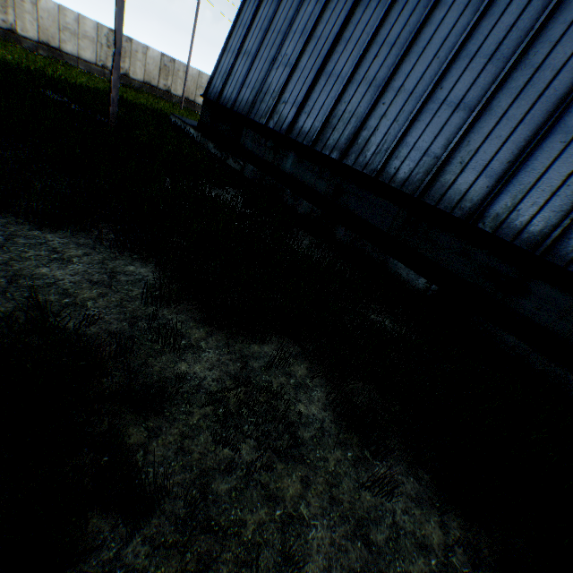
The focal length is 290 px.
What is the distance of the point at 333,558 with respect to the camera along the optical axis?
220 centimetres

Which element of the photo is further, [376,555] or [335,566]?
[376,555]

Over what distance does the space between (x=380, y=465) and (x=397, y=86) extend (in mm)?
9413

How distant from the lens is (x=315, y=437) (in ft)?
9.93

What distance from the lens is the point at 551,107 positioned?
5.95 meters

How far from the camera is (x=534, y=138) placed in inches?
235

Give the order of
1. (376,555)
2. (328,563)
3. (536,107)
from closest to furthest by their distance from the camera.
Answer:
(328,563)
(376,555)
(536,107)

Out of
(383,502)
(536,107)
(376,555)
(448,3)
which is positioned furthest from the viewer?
(448,3)

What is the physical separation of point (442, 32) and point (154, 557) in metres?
11.3

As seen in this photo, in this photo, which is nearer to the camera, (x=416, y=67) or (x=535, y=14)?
(x=535, y=14)

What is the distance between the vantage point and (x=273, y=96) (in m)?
11.4

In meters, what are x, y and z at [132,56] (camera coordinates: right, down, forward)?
(-13.42, -20.08, 25.05)

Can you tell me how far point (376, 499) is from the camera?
2.71m

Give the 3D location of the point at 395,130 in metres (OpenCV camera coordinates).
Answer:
(3.06, -4.39, 8.05)

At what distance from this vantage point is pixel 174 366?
10.2ft

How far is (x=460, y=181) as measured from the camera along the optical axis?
686 cm

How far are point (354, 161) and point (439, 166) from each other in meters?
2.49

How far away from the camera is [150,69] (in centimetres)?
2625

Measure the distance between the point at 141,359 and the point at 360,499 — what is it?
8.38ft

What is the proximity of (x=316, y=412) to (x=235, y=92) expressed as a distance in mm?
14535

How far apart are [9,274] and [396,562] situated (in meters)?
4.89

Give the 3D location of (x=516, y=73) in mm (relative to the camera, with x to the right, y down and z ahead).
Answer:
(5135, -4755, 6406)

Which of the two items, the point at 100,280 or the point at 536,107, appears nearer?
the point at 100,280
